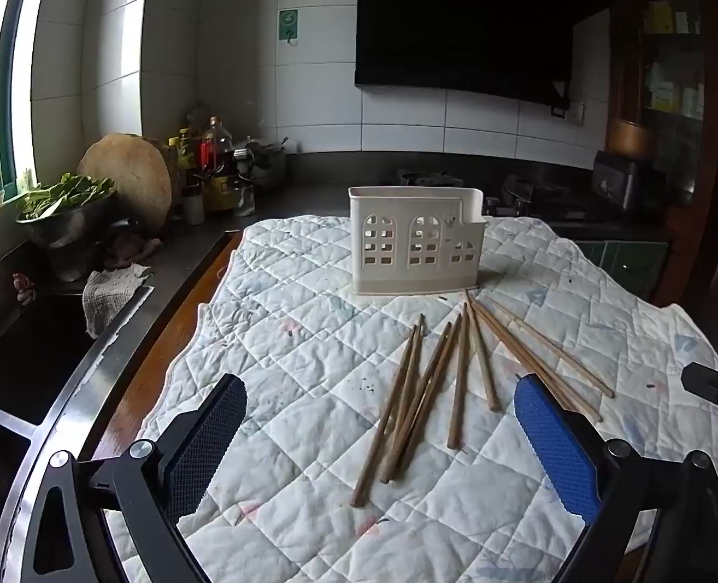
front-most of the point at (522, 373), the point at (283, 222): the point at (522, 373)
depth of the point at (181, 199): 32.5 inches
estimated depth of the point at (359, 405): 12.2 inches
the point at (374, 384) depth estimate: 13.0 inches
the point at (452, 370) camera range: 13.6 inches
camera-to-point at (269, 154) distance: 40.1 inches
